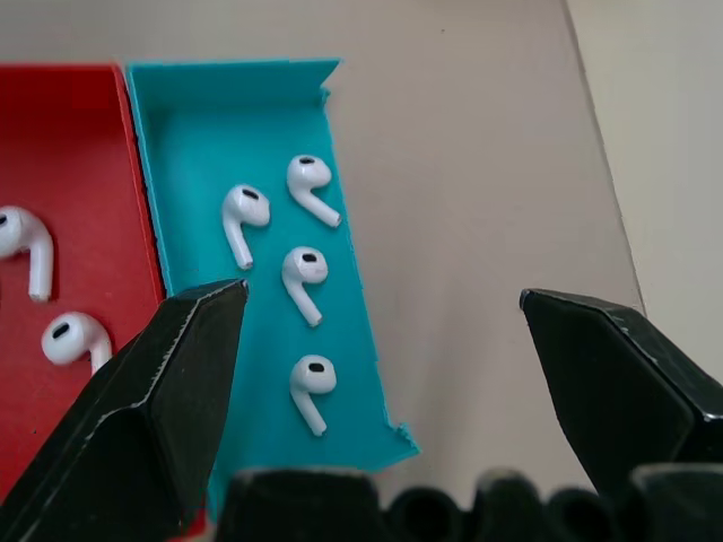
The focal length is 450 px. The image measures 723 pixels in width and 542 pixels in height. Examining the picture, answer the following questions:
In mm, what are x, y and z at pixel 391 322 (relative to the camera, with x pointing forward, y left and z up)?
(186, -14, -22)

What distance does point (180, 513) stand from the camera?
6.6 cm

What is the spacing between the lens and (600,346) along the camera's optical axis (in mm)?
74

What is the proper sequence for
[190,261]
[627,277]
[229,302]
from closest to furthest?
[229,302], [190,261], [627,277]

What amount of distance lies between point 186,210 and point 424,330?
0.346 ft

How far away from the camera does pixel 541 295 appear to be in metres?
0.094

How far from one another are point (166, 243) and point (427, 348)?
110mm

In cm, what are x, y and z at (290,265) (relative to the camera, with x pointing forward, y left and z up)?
(16.8, 2.5, 0.1)

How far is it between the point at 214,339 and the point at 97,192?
103mm

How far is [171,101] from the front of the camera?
15.5 cm

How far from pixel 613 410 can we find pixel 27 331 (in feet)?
0.527

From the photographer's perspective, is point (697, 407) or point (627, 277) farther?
point (627, 277)

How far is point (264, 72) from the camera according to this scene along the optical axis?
155mm

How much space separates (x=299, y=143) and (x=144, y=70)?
0.202 ft

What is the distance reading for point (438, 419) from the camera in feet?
0.609

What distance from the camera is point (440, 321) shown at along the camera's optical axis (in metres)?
0.193

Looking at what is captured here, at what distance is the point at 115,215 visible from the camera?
0.152m

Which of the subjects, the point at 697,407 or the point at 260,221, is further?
the point at 260,221

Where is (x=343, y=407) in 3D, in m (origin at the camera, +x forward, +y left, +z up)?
(0.171, 0.005, -0.053)

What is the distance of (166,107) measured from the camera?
0.158 m

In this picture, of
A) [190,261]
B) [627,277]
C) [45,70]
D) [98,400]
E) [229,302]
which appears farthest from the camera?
[627,277]

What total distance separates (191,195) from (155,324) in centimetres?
10.0

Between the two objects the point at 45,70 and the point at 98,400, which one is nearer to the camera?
the point at 98,400
